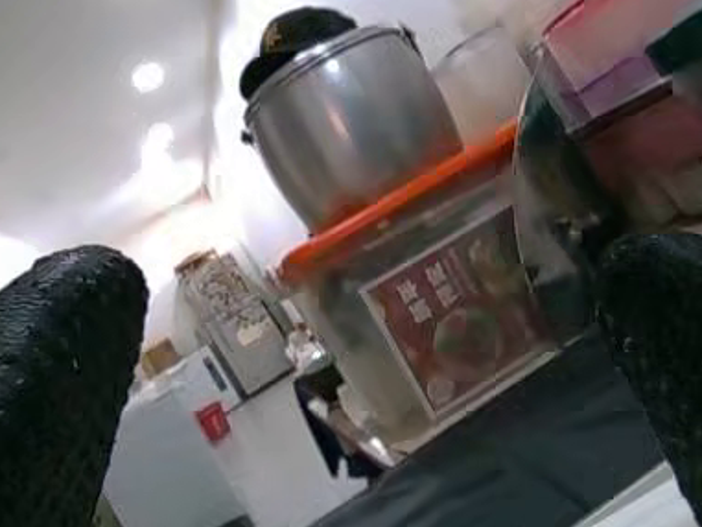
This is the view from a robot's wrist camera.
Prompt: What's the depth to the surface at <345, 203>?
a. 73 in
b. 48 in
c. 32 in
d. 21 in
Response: c

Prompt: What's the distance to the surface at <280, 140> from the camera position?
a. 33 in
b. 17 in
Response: a

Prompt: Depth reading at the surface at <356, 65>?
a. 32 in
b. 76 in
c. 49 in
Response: a

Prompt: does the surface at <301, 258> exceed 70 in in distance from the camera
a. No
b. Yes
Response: a

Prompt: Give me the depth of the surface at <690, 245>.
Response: 3 in

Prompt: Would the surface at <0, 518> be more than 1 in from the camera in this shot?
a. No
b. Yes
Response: b

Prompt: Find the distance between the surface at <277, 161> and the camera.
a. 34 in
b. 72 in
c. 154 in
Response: a

